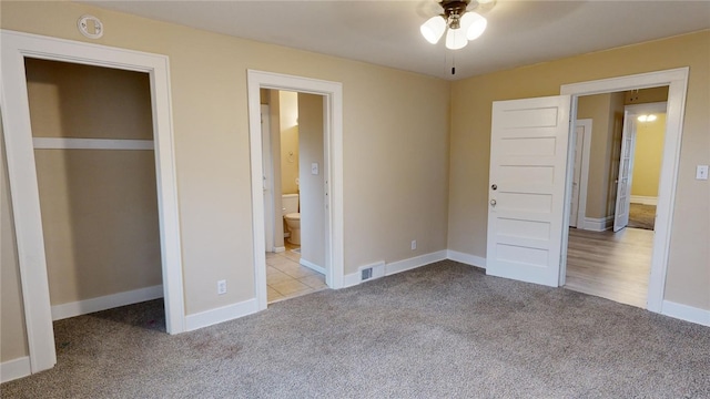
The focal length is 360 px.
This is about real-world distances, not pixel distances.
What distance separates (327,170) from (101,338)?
7.62ft

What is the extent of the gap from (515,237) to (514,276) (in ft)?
1.45

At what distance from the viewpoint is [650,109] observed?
20.6 feet

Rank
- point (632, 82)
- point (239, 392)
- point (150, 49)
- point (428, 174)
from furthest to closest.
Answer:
point (428, 174)
point (632, 82)
point (150, 49)
point (239, 392)

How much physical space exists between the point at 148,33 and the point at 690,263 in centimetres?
461

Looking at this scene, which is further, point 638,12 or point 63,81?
point 63,81

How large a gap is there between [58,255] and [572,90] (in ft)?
16.3

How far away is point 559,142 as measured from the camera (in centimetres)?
362

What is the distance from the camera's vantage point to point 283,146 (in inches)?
244

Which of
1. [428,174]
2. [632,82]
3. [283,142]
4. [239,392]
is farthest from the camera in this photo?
[283,142]

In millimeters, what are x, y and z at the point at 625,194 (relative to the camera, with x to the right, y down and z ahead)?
(5145, -95, 6867)

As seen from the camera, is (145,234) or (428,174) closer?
(145,234)

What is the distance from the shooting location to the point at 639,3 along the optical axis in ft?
7.47

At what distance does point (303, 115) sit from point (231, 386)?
300 cm

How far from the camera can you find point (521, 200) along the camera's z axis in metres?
3.92

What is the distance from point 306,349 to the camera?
2.62m

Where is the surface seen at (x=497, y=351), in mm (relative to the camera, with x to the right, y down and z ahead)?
(1012, 1083, 2561)

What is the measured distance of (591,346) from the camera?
104 inches

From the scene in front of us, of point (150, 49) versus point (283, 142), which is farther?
point (283, 142)

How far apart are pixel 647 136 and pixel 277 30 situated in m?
11.0

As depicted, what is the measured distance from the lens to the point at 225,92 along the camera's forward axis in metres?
2.91

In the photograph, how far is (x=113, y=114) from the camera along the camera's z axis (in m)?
3.25

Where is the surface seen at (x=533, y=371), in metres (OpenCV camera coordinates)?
(1.15, 1.11, 2.32)
